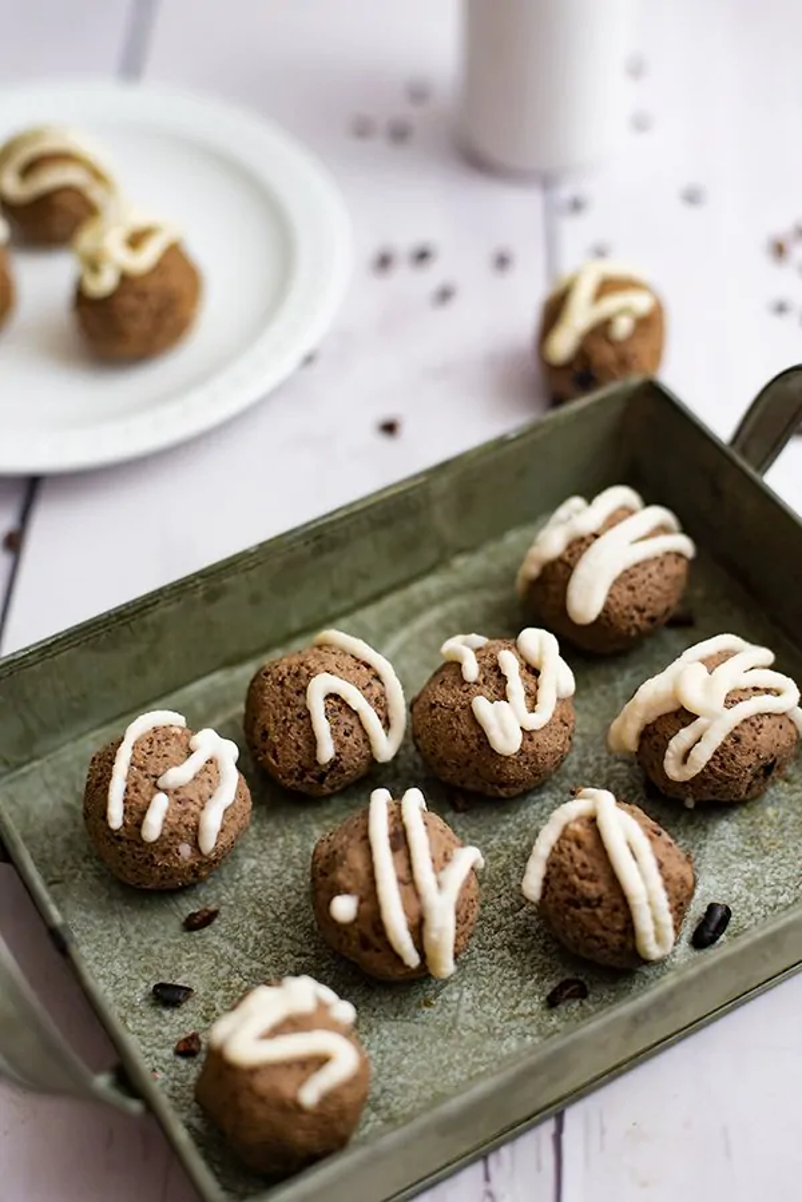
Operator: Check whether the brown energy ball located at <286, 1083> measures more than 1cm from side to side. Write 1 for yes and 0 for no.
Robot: 1
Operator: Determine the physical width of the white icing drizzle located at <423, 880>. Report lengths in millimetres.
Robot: I'd put it at 21mm.
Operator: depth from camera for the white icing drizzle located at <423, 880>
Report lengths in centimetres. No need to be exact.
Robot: Depth: 46cm.
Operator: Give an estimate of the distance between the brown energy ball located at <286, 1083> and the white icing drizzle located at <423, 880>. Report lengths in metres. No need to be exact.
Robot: About 0.05m, straight-line.
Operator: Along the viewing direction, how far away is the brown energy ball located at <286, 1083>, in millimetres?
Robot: It's about 438mm away.
